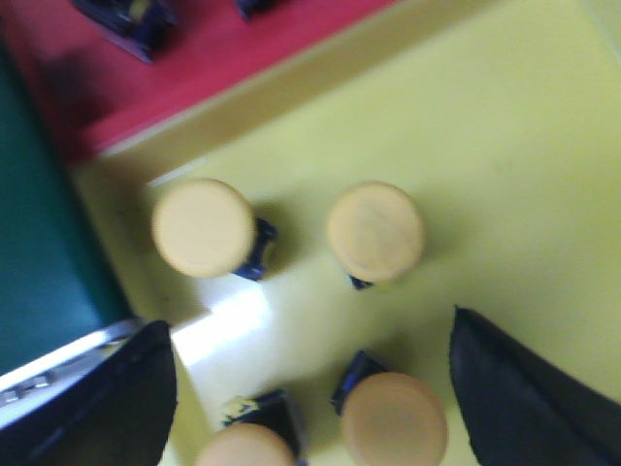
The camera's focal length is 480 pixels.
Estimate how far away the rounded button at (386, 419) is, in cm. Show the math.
Physical size ≈ 3.7 cm
Edge pixels: (342, 419), (445, 419)
Size in the image = 445 − 342 = 103 px
Depth = focal length × physical size ÷ size in the image = 480 × 3.7 ÷ 103 = 17.2 cm
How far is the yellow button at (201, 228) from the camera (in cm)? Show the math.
Physical size ≈ 3.9 cm
Edge pixels: (152, 228), (255, 228)
Size in the image = 255 − 152 = 103 px
Depth = focal length × physical size ÷ size in the image = 480 × 3.9 ÷ 103 = 18.2 cm
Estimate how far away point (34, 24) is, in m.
0.277
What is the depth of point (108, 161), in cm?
23.9
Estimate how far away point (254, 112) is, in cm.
25.6
